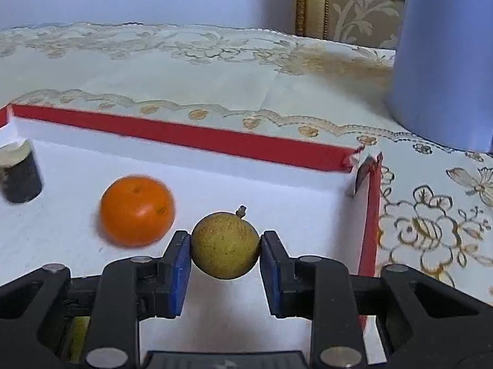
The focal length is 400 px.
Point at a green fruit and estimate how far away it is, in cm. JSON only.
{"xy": [224, 243], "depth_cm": 13.1}
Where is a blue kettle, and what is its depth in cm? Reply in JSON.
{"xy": [464, 75], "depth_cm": 29.2}
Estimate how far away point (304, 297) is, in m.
0.094
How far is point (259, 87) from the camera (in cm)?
43.5
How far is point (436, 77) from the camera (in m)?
0.311
